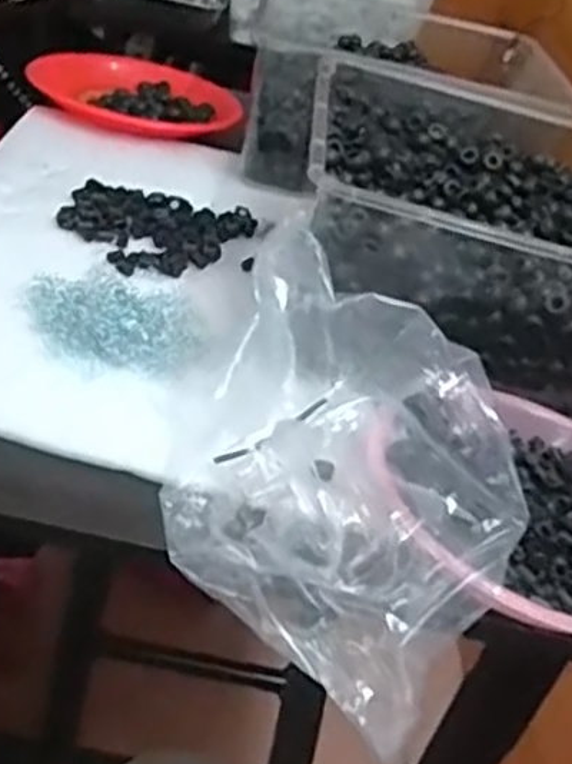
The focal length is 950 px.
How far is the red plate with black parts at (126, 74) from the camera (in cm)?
105.7
